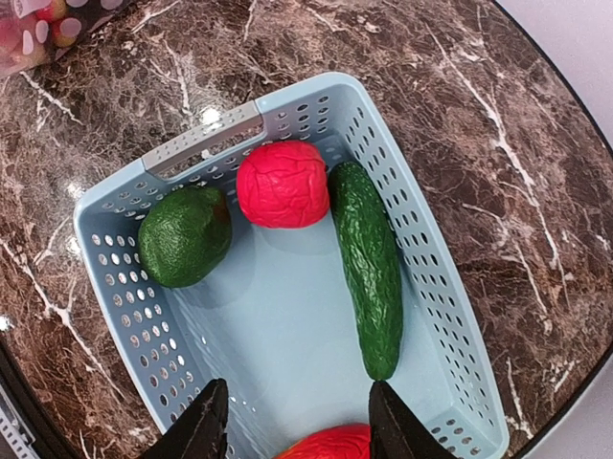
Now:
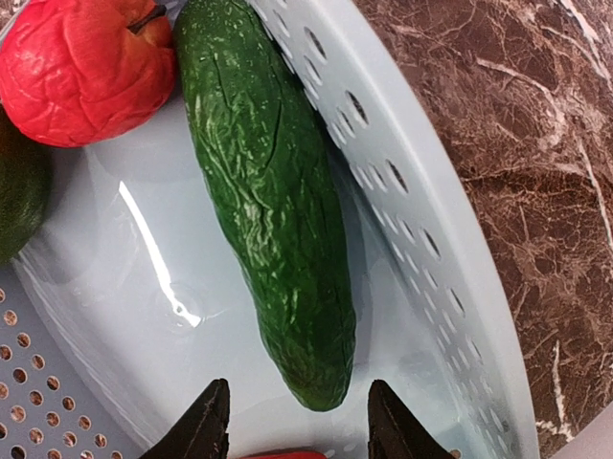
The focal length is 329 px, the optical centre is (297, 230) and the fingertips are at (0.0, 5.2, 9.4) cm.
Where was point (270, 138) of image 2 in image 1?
[382, 242]
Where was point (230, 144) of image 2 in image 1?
[366, 242]
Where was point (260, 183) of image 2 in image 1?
[378, 259]
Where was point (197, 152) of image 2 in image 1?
[340, 243]
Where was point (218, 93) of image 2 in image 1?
[362, 220]
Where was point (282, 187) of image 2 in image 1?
[385, 262]
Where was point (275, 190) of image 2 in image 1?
[383, 263]
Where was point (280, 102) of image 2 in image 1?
[385, 228]
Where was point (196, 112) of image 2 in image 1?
[350, 226]
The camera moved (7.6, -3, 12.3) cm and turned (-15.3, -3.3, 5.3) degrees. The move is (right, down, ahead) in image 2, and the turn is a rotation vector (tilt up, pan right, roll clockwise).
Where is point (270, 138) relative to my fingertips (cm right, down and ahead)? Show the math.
Same point in image 1: (382, 242)
Lens distortion: small
Without the rotation = (382, 242) rotated by (15.3, 3.3, -5.3) degrees = (402, 143)
Disparity in x = 402 - 270 = 132 px
Pixels from centre = 402 - 297 = 105 px
Depth = (focal length × move right - pixels from centre × move ahead) / disparity = (329 × 7.6 - 105 × 12.3) / 132 = (2500.4 - 1291.5) / 132 = 1208.9 / 132 = 9.2 cm
Right of the camera = (x - centre x) × depth / focal length = (270 - 297) × 9.2 / 329 = -0.8 cm
Down from the camera = (y - centre y) × depth / focal length = (138 - 230) × 9.2 / 329 = -2.6 cm
From the fingertips = (right, down, depth) - fingertips = (-0.8, -2.6, 9.2) - (0.0, 5.2, 9.4) = (-0.8, -7.8, -0.2) cm
Between the fingers? no
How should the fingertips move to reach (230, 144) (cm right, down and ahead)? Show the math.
Same point in image 1: (366, 242)
Lens distortion: small
Without the rotation = (366, 242) rotated by (15.3, 3.3, -5.3) degrees = (385, 145)
Disparity in x = 385 - 230 = 155 px
Pixels from centre = 385 - 297 = 88 px
Depth = (focal length × move right - pixels from centre × move ahead) / disparity = (329 × 7.6 - 88 × 12.3) / 155 = (2500.4 - 1082.4) / 155 = 1418 / 155 = 9.1 cm
Right of the camera = (x - centre x) × depth / focal length = (230 - 297) × 9.1 / 329 = -1.9 cm
Down from the camera = (y - centre y) × depth / focal length = (144 - 230) × 9.1 / 329 = -2.4 cm
From the fingertips = (right, down, depth) - fingertips = (-1.9, -2.4, 9.1) - (0.0, 5.2, 9.4) = (-1.9, -7.6, -0.3) cm
Between the fingers? no
